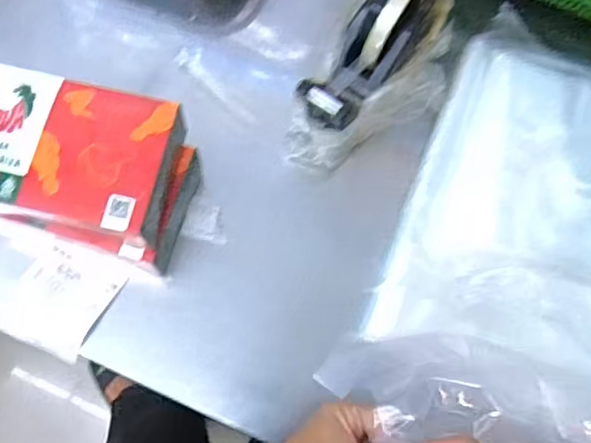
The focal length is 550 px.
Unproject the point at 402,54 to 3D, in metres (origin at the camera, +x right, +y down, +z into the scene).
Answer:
(0.094, -0.149, 0.508)

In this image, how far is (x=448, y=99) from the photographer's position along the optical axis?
557mm

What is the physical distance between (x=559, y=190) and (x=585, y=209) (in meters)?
0.03

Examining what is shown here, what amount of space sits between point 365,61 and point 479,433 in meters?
0.32

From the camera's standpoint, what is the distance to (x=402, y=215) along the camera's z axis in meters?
0.52

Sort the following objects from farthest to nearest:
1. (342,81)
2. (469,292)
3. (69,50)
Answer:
(69,50), (342,81), (469,292)

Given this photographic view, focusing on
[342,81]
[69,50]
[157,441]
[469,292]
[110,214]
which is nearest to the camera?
[110,214]

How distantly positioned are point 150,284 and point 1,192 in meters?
0.15

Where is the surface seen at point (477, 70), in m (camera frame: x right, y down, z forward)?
(0.176, -0.147, 0.561)

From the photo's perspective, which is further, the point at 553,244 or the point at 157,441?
the point at 157,441

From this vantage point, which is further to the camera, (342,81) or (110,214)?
(342,81)

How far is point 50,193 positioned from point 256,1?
36.3 cm

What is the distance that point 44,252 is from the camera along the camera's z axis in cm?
49.3

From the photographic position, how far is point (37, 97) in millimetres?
416

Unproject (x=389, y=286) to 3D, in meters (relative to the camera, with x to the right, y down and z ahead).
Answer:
(0.082, 0.058, 0.498)

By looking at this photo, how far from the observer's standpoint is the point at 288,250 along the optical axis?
1.710 ft

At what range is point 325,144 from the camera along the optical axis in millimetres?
509

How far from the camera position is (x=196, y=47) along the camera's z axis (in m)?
0.57

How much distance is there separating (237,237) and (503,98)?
280 mm

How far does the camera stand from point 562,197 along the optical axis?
52.3 centimetres

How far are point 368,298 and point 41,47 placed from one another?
16.56 inches

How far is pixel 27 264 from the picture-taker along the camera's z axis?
488 mm
